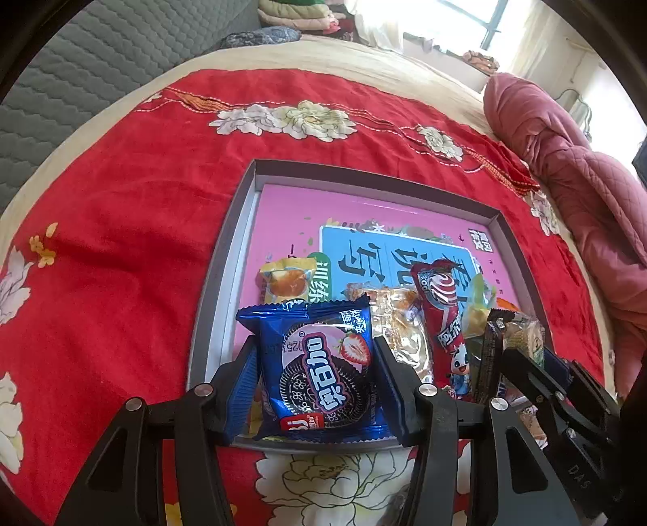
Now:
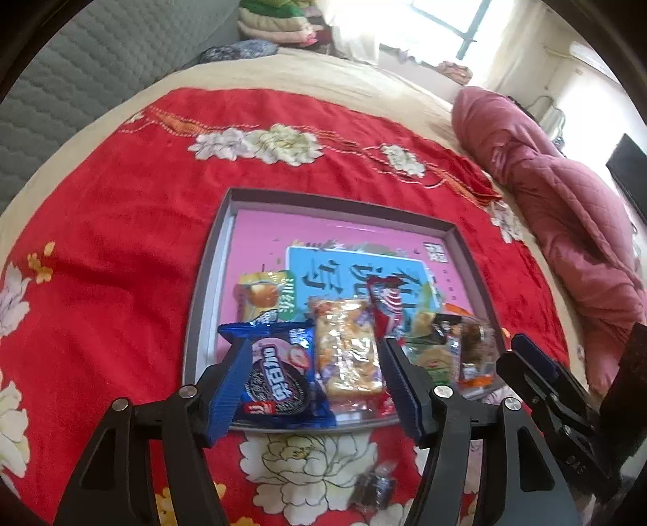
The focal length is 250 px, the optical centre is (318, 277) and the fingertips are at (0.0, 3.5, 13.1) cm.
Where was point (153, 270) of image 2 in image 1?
[162, 252]
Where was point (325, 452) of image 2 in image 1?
[358, 471]
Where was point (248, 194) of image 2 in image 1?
[276, 168]
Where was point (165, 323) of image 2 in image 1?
[173, 314]
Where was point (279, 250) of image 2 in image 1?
[311, 230]
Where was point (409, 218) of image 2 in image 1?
[453, 201]
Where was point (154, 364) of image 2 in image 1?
[158, 361]
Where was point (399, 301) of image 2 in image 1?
[453, 290]
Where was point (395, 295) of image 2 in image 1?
[448, 282]
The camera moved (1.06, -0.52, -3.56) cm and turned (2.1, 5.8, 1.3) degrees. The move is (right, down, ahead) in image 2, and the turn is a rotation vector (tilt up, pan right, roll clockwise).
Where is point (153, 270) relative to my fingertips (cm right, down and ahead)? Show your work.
In image 1: (162, 252)
Lens distortion: too large to triangulate
Depth by eye ≈ 19.2 cm
Right of the camera ≈ -15.1 cm
Down from the camera ≈ -0.6 cm
From the fingertips = (right, down, depth) - fingertips = (-15.1, -0.6, 19.2) - (0.0, 3.5, 13.1) = (-15.1, -4.1, 6.1) cm
Between the fingers? no
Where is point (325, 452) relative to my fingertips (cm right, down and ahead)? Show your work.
In image 1: (358, 471)
Lens distortion: too large to triangulate
Depth by eye ≈ 15.4 cm
Right of the camera ≈ 0.5 cm
Down from the camera ≈ 13.1 cm
From the fingertips = (right, down, depth) - fingertips = (0.5, 13.1, 15.4) - (0.0, 3.5, 13.1) = (0.5, 9.6, 2.3) cm
Between the fingers? no
